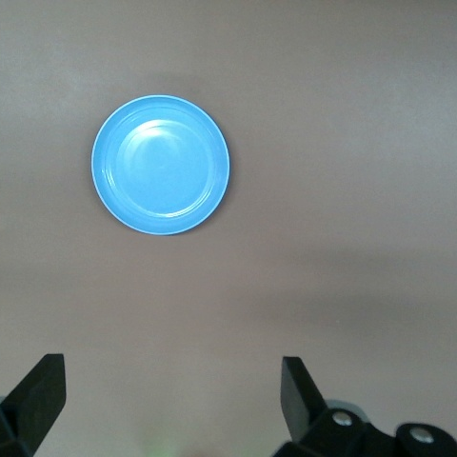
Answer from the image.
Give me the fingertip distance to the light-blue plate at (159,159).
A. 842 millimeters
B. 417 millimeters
B
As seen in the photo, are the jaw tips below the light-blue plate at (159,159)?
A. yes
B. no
A
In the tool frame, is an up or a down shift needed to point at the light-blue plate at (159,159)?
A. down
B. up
B
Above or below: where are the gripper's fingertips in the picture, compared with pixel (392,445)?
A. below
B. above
B
